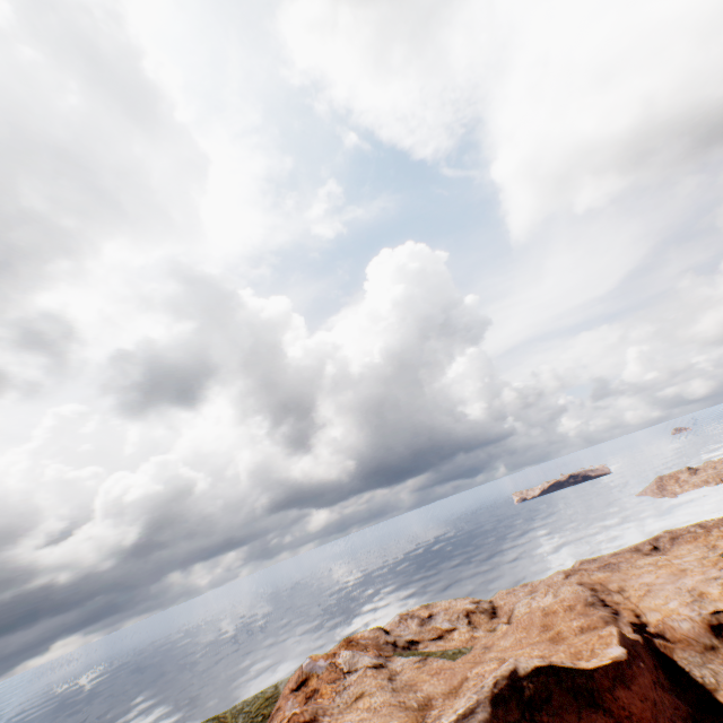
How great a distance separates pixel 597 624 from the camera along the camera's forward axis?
2589cm

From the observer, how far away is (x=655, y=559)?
4016 cm

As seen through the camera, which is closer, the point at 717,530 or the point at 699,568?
the point at 699,568

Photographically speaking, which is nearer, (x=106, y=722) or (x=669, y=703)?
(x=669, y=703)

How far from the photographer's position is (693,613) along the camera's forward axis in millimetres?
27766

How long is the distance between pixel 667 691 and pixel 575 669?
9.05m

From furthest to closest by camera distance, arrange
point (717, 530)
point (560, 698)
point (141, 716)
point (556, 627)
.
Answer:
point (141, 716)
point (717, 530)
point (556, 627)
point (560, 698)

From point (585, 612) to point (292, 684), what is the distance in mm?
23280

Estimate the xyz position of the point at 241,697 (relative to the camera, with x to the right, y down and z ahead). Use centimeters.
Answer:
(-2269, 6339, 6819)

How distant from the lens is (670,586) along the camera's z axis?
3288 cm

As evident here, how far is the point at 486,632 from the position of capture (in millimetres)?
34375

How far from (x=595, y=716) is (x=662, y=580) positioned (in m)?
28.1

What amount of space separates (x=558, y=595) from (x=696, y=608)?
1056 centimetres

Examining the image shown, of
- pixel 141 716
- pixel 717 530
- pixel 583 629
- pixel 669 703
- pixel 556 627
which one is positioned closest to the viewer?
pixel 669 703

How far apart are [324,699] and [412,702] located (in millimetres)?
4959

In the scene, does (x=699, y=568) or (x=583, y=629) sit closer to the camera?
(x=583, y=629)

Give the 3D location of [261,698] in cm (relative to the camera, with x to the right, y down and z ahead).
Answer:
(-686, 2315, 2481)

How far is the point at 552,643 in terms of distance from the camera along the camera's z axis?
994 inches

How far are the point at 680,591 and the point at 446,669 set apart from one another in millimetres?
24408

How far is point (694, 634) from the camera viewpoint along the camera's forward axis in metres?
26.2

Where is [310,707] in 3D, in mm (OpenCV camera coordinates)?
(-2579, 17375, 18141)

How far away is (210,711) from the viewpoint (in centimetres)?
6712

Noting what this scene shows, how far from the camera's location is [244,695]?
68688 millimetres
